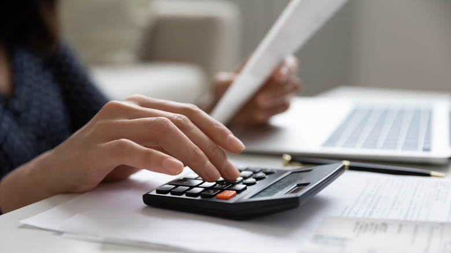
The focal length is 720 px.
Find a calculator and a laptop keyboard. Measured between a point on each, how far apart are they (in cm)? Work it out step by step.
Calculator: at (245, 191), depth: about 52.9 cm
Laptop keyboard: at (384, 130), depth: about 77.1 cm
Difference in the image plane: about 16.3 cm
Depth difference = 77.1 - 52.9 = 24.2 cm
Straight-line distance = sqrt(difference in the image plane^2 + depth difference^2) = sqrt(16.3^2 + 24.2^2) = 29.2 cm
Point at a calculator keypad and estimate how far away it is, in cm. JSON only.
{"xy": [217, 186], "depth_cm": 53.6}
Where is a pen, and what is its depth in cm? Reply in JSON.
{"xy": [361, 166], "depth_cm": 63.0}
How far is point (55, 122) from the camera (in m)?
1.034
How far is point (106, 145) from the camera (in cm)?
54.9
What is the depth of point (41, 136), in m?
1.003
